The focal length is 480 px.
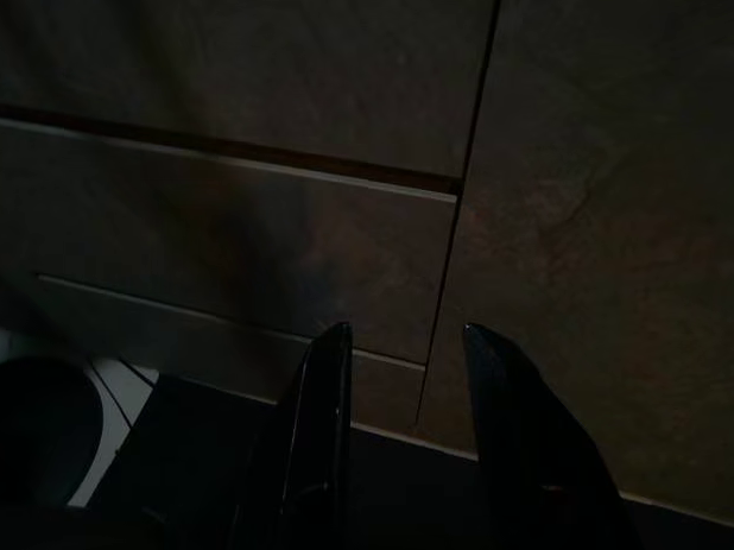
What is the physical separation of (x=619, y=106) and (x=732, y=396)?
0.31 m

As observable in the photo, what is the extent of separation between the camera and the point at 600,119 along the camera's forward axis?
0.24m

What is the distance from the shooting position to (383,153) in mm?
290

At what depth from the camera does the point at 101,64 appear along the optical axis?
0.961ft

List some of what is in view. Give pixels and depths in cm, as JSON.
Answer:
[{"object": "cabinet drawers", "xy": [225, 253], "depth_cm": 42.4}]

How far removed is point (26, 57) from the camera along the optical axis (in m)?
0.30

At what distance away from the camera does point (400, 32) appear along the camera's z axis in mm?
228

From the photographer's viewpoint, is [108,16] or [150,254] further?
[150,254]

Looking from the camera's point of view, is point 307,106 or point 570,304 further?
point 570,304

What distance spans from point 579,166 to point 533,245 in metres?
0.07

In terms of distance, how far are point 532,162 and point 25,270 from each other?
59.3cm

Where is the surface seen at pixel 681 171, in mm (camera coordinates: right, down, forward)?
(162, -53, 247)

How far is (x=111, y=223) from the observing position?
43.7 cm

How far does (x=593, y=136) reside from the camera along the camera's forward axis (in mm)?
244

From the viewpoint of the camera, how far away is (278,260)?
41.1 cm

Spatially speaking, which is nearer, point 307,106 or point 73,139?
point 307,106

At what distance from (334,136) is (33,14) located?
185mm

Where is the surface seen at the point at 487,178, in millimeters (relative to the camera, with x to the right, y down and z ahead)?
(71, -57, 285)
